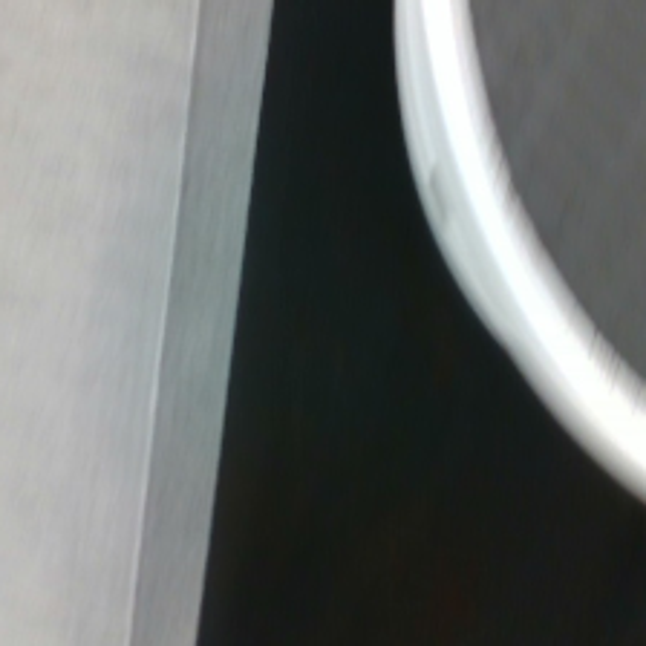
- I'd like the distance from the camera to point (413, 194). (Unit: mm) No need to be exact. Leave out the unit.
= 408
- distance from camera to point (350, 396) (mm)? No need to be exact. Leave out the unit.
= 420
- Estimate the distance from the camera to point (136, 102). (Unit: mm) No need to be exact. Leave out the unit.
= 415
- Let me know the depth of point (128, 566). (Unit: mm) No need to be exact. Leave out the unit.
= 441
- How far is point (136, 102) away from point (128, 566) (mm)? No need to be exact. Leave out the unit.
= 188
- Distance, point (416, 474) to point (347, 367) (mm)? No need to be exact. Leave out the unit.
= 59
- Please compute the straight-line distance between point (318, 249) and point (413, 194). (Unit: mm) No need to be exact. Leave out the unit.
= 59
